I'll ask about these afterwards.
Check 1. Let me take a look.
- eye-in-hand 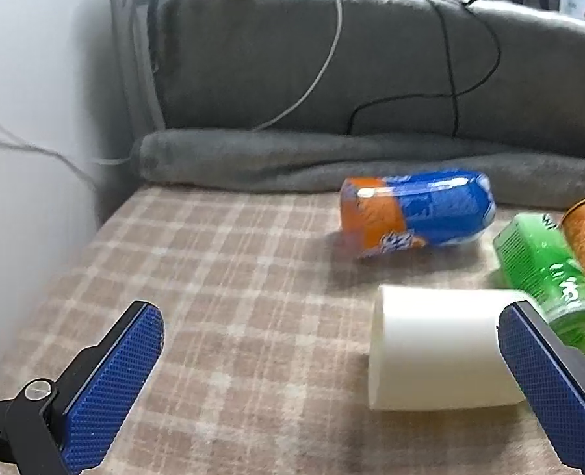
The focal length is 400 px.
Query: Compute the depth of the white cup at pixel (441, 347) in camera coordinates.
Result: 18.4 cm
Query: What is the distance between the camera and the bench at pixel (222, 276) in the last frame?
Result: 32.0 cm
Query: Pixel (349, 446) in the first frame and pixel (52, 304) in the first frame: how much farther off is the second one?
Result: 9.1 cm
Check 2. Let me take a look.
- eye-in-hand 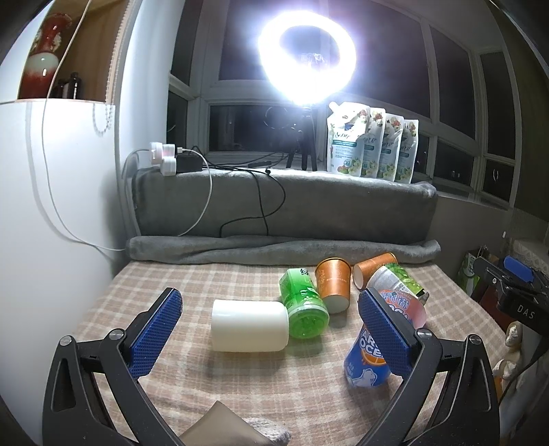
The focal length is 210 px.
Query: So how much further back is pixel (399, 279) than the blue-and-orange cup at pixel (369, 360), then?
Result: 12.1 cm
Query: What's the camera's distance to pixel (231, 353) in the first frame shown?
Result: 26.1 cm
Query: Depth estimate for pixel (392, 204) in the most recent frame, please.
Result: 47.9 cm
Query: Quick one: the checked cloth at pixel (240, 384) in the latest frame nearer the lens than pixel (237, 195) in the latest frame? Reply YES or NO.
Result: YES
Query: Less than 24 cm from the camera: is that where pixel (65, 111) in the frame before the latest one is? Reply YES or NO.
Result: NO
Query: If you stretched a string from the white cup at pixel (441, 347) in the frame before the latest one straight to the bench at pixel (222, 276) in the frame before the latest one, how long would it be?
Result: 18.9 cm
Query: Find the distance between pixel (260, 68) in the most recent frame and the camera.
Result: 95.1 cm
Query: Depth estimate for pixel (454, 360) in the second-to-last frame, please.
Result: 18.3 cm
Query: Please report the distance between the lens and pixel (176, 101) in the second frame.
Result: 85.4 cm
